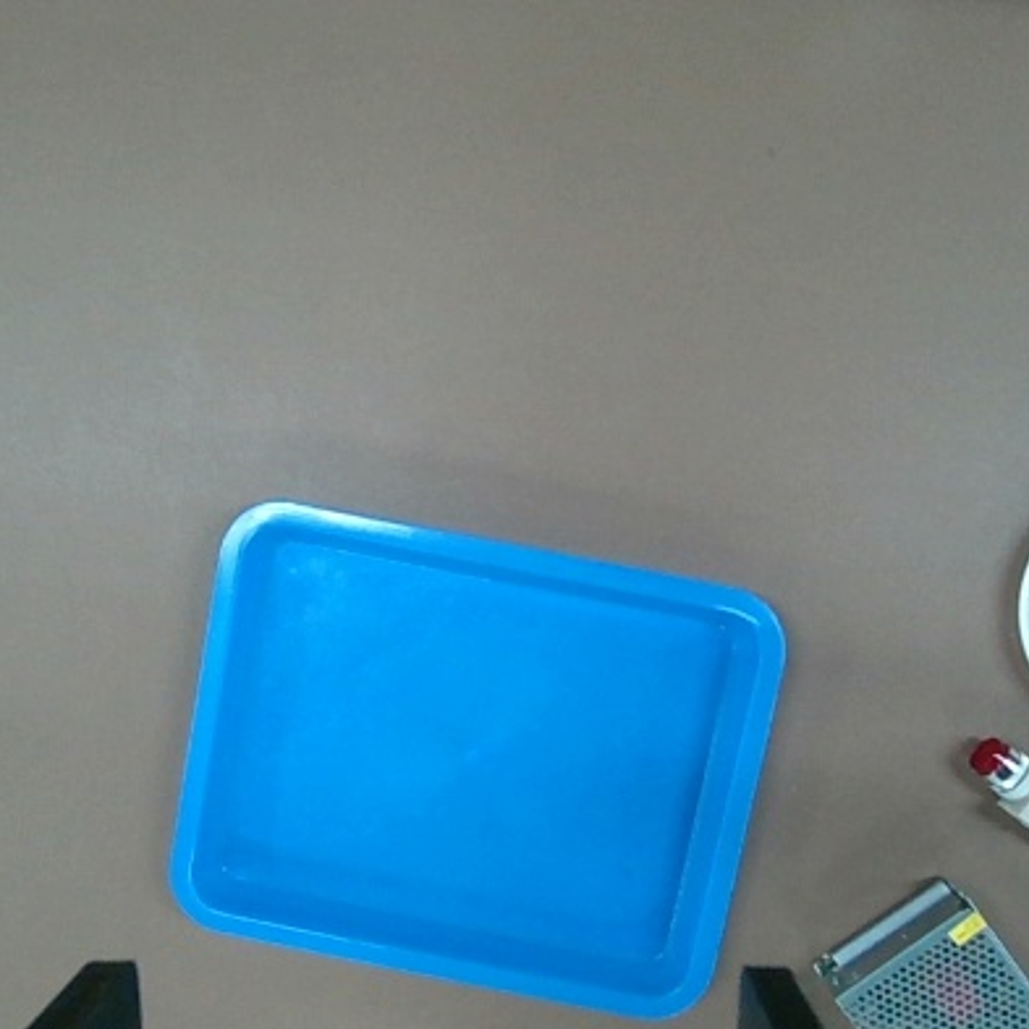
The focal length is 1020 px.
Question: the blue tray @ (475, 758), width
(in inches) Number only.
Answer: 13.2

